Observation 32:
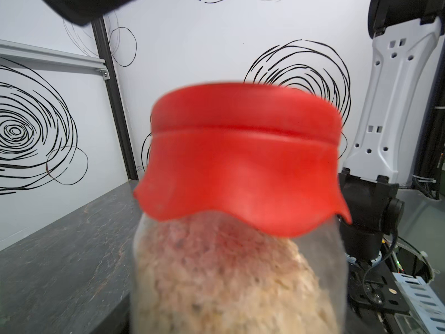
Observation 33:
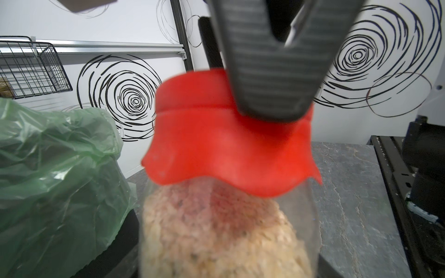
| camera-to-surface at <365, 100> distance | 0.478 m |
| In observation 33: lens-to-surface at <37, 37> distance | 0.415 m |
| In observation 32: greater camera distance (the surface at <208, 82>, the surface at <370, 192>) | The surface at <208, 82> |
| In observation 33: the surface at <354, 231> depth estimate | 0.253 m |
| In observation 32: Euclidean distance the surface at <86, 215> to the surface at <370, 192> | 0.691 m |
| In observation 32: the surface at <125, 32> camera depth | 0.666 m |
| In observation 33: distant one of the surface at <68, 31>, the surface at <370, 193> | The surface at <68, 31> |
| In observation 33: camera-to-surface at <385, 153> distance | 0.411 m |
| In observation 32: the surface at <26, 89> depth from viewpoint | 0.515 m |
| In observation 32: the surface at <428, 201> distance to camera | 0.465 m |
